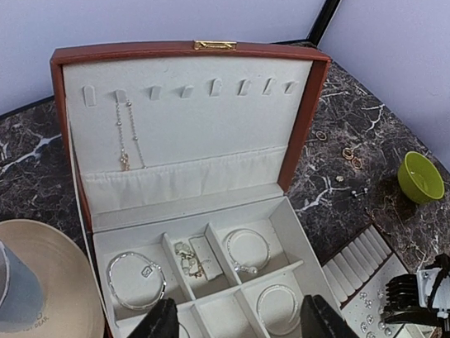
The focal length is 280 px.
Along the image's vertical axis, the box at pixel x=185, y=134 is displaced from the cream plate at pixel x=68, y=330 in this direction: up.
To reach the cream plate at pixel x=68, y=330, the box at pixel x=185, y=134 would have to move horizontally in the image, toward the left.
